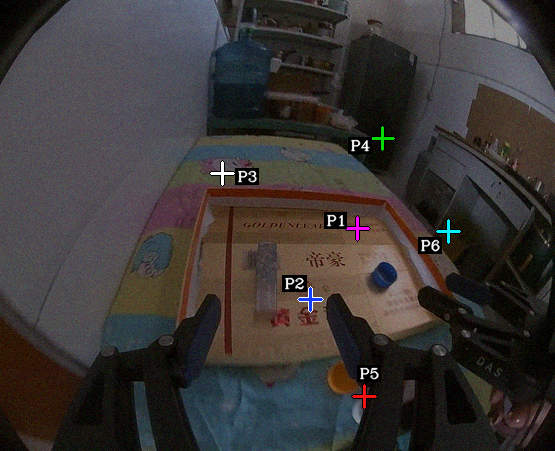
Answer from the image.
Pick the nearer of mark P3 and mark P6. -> Mark P3.
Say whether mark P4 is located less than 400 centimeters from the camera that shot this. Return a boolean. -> True
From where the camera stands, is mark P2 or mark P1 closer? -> Mark P2.
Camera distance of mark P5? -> Approx. 13.0 centimeters.
